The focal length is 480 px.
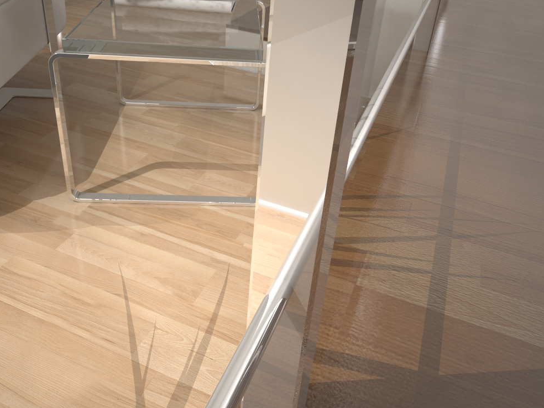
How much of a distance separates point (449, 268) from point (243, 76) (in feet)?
5.10

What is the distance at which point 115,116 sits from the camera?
4.92 ft

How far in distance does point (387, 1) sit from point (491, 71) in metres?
0.89

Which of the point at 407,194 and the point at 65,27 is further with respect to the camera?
the point at 65,27

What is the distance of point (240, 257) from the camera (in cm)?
105

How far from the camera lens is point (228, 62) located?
962 mm

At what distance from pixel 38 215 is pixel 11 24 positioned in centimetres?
52

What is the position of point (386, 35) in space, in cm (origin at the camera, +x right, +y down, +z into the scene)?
(40, -58, 162)

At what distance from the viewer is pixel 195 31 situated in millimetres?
1012

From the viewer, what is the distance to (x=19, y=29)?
125cm

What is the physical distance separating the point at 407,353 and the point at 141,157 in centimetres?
110

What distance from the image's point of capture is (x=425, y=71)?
2.53 feet

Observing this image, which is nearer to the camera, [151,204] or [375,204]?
[375,204]

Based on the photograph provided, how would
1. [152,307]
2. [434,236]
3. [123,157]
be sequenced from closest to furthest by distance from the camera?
[434,236]
[152,307]
[123,157]

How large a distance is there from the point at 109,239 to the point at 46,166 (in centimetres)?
36

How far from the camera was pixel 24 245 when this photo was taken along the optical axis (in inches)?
40.5

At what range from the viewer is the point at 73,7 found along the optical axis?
243 cm

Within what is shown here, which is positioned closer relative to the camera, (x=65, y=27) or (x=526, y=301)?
(x=526, y=301)

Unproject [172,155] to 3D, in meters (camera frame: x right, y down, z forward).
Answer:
(-0.28, -0.14, 1.35)

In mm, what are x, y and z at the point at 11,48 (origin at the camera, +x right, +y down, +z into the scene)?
(-682, -403, 1216)

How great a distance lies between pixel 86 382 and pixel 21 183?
60 cm

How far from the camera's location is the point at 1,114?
1.46m

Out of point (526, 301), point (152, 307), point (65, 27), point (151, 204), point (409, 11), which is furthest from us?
point (65, 27)
